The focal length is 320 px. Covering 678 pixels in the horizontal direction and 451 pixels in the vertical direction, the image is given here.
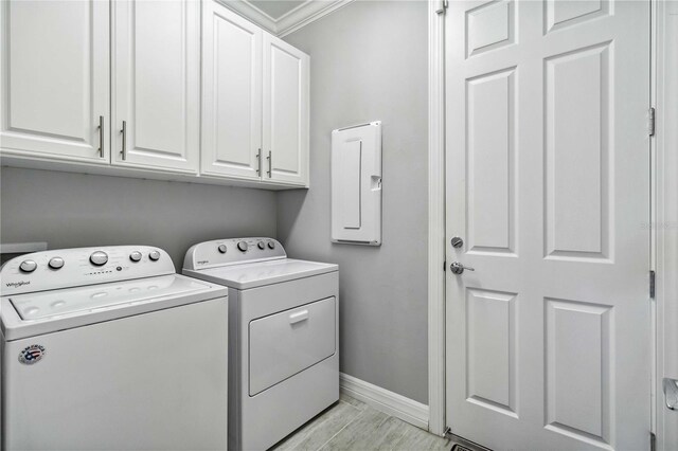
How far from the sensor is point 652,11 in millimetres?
1202

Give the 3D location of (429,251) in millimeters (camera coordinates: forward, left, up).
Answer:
(1727, -493, -141)

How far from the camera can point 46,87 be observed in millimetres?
1196

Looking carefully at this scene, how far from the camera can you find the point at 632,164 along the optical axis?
4.09 ft

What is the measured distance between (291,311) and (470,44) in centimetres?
166

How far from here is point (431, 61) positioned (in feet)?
5.59

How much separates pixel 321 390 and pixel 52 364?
130cm

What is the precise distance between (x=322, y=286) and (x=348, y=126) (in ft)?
3.40

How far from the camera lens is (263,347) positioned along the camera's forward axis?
5.05 ft

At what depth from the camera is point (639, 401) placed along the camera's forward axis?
49.1 inches

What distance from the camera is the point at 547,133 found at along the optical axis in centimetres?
142

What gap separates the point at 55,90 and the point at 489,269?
2.01m

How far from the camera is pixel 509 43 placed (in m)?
1.51

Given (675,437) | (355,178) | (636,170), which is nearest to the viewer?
(675,437)

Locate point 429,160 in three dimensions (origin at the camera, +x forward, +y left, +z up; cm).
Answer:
(173, -49, 35)

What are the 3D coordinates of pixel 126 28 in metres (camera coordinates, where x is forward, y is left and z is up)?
(1.39, 0.93, 0.86)

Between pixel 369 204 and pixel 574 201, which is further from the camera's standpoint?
pixel 369 204

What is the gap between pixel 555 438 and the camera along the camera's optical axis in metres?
1.41

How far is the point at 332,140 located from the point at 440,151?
75 centimetres

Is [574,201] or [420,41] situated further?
[420,41]

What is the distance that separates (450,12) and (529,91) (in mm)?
611

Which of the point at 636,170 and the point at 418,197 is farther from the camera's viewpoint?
the point at 418,197

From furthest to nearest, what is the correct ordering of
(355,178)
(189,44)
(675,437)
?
(355,178) → (189,44) → (675,437)
